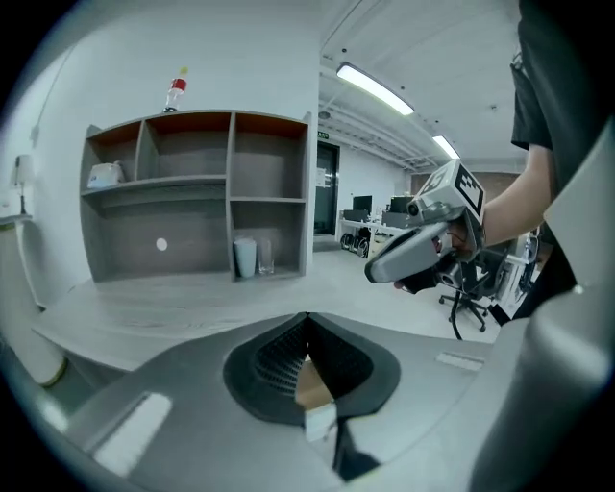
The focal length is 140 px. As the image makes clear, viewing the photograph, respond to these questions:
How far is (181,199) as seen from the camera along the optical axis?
1.385ft

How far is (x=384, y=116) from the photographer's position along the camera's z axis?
2.08 m

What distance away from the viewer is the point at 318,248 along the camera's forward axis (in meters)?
3.44

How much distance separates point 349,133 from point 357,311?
12.945 ft

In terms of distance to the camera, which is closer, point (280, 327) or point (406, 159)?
point (280, 327)

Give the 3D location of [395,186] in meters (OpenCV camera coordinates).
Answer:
(2.862, -1.819, 4.143)

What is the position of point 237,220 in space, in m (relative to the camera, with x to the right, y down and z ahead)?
(-0.271, -0.085, 0.527)

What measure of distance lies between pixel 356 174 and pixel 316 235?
6.591ft

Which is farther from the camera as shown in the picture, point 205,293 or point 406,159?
point 406,159

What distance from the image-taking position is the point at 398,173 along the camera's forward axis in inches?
160.81

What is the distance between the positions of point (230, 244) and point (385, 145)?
14.611ft

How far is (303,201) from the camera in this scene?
48.4cm

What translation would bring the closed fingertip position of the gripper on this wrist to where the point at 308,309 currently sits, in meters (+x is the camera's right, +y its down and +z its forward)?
(-0.005, 0.121, 0.243)

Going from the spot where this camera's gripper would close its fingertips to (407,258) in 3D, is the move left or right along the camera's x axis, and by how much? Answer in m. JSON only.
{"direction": "right", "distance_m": 0.095}

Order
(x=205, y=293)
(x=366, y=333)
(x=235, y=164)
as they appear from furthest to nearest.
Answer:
(x=235, y=164)
(x=205, y=293)
(x=366, y=333)

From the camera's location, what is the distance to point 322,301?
393mm

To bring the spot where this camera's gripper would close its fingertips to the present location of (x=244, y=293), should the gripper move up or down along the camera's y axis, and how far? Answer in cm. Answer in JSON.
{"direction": "down", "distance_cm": 9.9}

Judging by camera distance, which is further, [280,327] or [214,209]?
[214,209]

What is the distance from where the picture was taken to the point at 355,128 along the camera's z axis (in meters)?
2.70

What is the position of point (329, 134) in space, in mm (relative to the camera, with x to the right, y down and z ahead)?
(480, -2441, 2792)

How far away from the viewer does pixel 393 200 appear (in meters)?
2.35

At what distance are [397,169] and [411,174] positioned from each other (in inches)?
33.11

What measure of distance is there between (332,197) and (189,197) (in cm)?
347.5

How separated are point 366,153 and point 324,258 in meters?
3.23

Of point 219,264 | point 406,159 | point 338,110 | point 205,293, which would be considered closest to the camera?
point 205,293

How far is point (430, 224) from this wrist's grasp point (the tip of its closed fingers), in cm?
17.0

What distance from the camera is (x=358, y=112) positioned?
6.925ft
